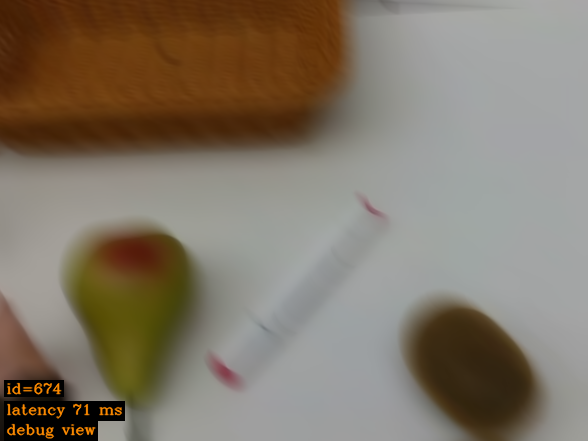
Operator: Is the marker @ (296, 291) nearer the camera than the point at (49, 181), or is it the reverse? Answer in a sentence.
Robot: The marker @ (296, 291) is in front.
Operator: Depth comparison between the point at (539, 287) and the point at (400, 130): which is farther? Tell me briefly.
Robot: Probably the point at (400, 130).
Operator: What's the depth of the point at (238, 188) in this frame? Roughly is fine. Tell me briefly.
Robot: Depth: 53 cm.
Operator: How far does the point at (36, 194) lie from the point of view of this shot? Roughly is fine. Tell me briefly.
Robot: About 54 cm from the camera.
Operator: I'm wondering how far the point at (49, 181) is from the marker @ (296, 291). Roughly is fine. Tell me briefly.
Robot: Just about 22 cm.
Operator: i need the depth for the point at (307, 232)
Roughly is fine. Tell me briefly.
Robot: Close to 49 cm.
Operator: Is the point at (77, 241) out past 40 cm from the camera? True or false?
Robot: True
